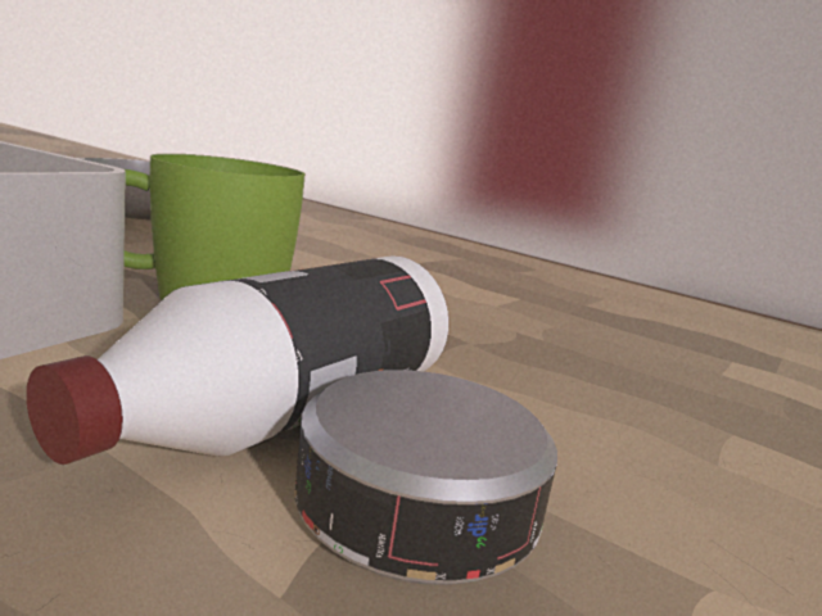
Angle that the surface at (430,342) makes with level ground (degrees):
88
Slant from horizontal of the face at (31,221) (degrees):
90
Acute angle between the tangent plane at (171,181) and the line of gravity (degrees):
1
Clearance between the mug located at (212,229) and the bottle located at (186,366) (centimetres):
7.0
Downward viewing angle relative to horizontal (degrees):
16
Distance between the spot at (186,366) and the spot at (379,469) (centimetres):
7.1
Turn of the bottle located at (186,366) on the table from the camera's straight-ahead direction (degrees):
32
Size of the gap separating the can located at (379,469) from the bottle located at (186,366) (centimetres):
0.5
